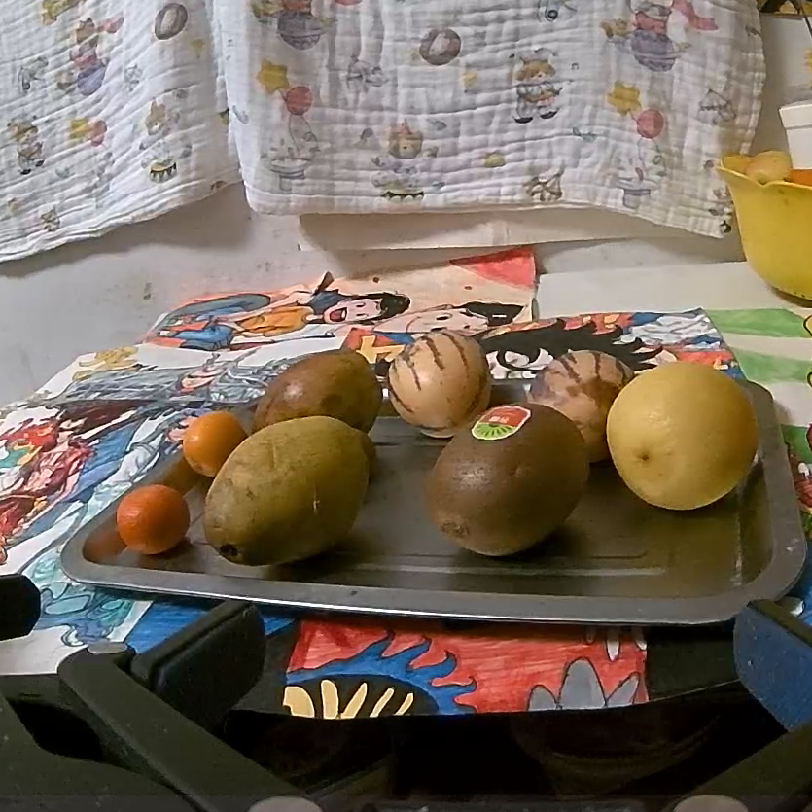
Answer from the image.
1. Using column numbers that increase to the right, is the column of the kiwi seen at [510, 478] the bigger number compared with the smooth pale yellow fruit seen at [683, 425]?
no
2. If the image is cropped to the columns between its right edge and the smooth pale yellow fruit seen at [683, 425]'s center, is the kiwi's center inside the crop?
no
